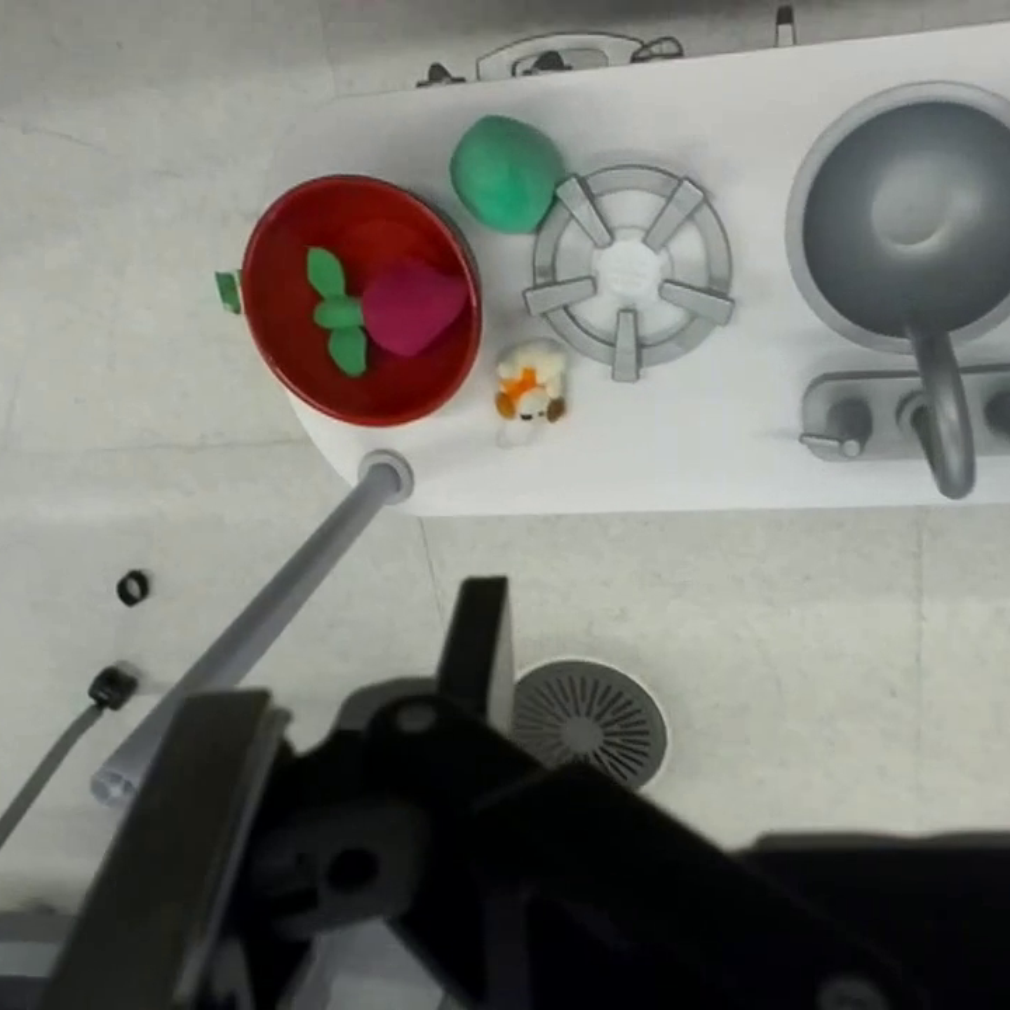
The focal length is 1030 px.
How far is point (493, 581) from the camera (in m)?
0.154
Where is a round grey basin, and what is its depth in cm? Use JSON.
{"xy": [923, 211], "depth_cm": 63.8}
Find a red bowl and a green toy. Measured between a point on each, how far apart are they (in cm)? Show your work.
Red bowl: pixel (272, 344), depth ≈ 67.9 cm
Green toy: pixel (505, 176), depth ≈ 62.1 cm
Offset across the image ≈ 18.4 cm
Depth offset = 67.9 - 62.1 = 5.8 cm
Total distance = sqrt(offset across the image^2 + depth offset^2) = sqrt(18.4^2 + 5.8^2) = 19.3 cm
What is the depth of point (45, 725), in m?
1.562
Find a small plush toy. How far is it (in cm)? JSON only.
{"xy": [533, 382], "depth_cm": 69.9}
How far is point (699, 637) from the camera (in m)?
1.283
